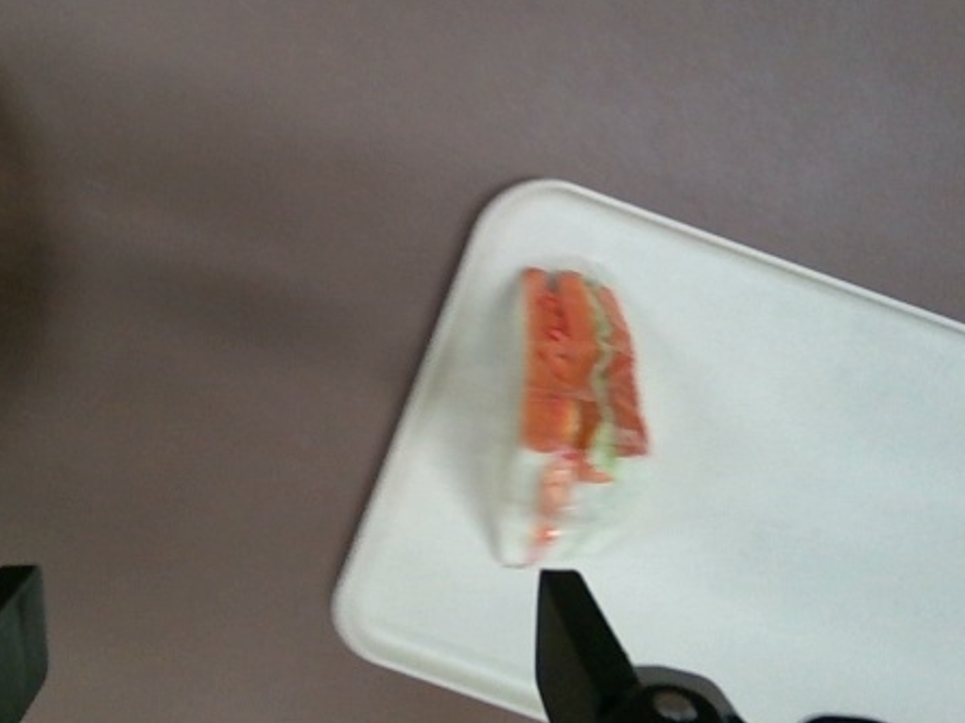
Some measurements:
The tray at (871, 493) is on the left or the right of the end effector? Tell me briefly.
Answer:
From what I can see, right.
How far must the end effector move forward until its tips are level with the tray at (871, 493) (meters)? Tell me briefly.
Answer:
Roughly 0.225 m ahead of the tips.
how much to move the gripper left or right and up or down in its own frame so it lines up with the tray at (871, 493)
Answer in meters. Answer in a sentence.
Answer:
Go 0.258 m right and 0.074 m down.
